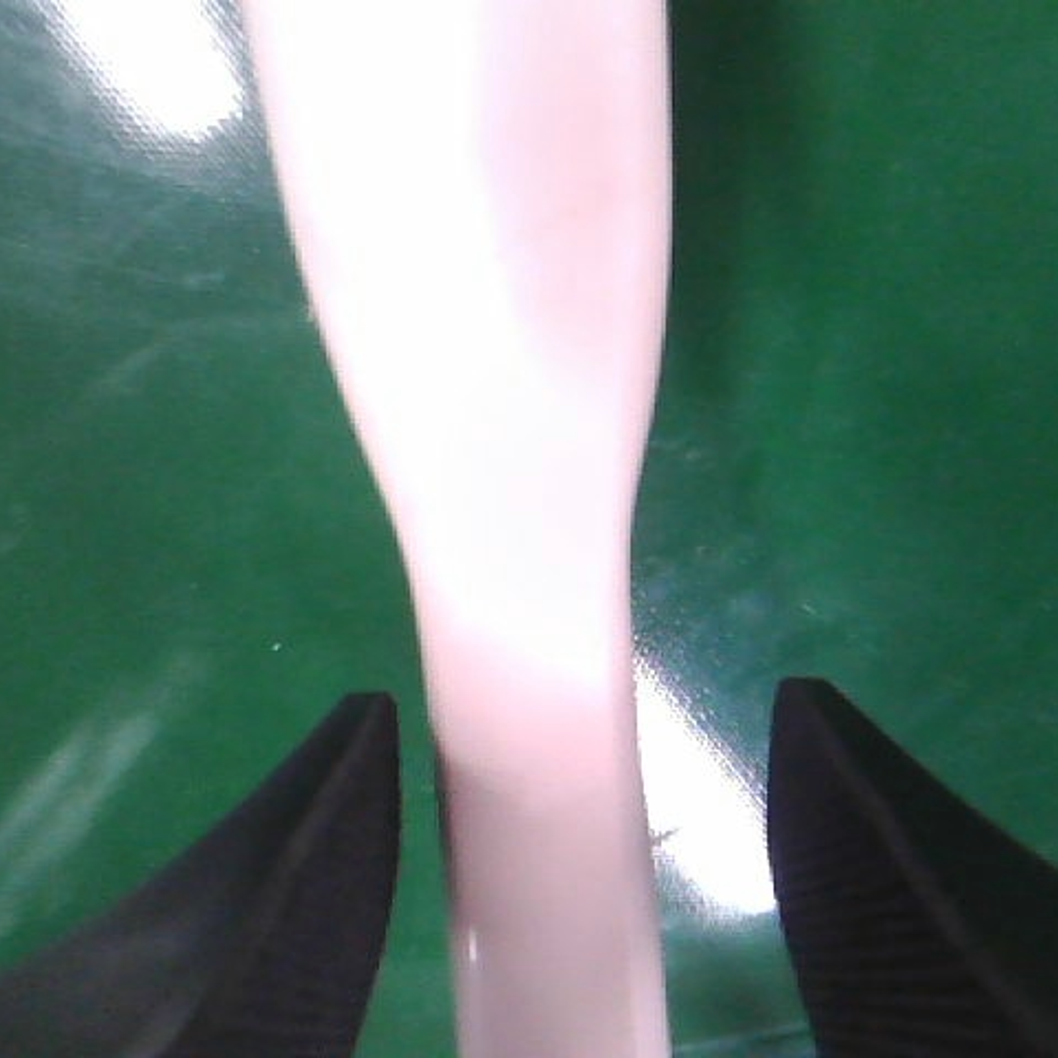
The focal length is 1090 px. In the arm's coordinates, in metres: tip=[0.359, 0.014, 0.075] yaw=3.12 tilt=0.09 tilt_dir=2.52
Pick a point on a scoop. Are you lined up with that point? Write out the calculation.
Scoop: at (472, 148)
Going straight down, the gripper lands at: (579, 764)
Offset right in the image ≈ -0.011 m
Offset up in the image ≈ 0.065 m
Image right, in the arm's axes = (cos(yaw), sin(yaw)) = (cos(3.12), sin(3.12)) = (-1.000, 0.022)
Image up, in the arm's axes = (-sin(yaw), cos(yaw)) = (-0.022, -1.000)
Move = offset right · image right + offset up · image up = -0.011 · (-1.000, 0.022) + 0.065 · (-0.022, -1.000) = (0.010, -0.065) m
Goal = tip + move = (0.359, 0.014) + (0.010, -0.065) = (0.369, -0.051) m
Distance to move = √(0.010² + (-0.065)²) = 0.066 m
Lined up (within 0.02 m)? 0.066 ≥ 0.02, so no
